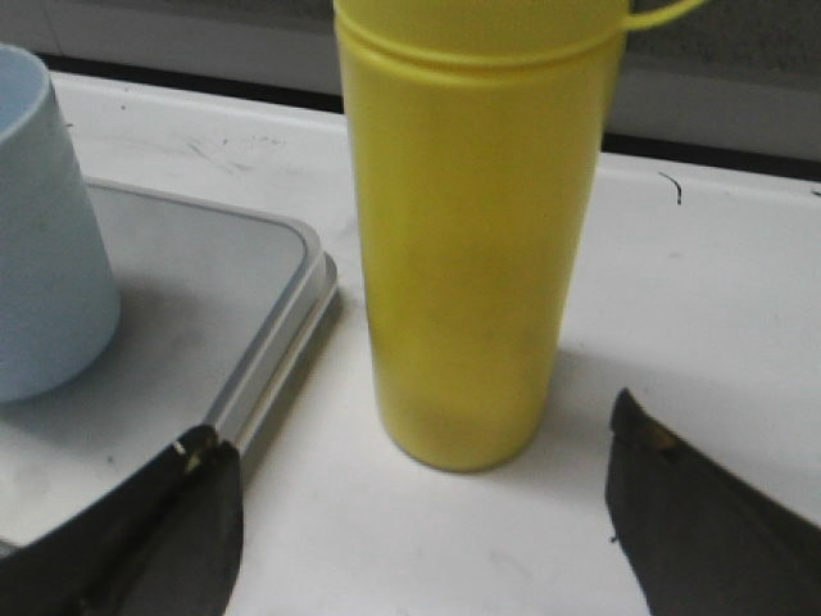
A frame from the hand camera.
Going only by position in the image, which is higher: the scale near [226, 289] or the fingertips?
The scale near [226, 289]
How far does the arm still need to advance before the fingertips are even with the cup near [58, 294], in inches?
Roughly 2.7 inches
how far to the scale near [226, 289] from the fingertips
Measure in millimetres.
Roughly 139 millimetres
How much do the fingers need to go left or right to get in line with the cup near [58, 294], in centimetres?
Left: 10.1 centimetres
